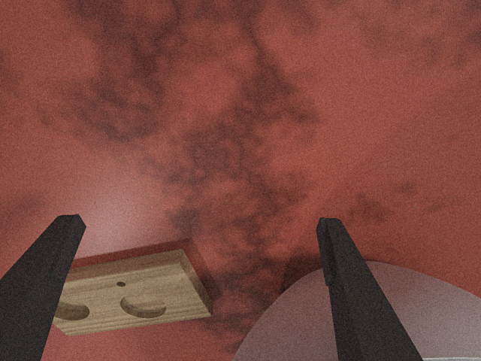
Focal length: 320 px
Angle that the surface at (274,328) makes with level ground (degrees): 65
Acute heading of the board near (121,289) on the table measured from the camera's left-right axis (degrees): 15
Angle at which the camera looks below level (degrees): 52
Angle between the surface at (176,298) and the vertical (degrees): 90
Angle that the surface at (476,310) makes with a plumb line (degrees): 22
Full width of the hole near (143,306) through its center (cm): 3
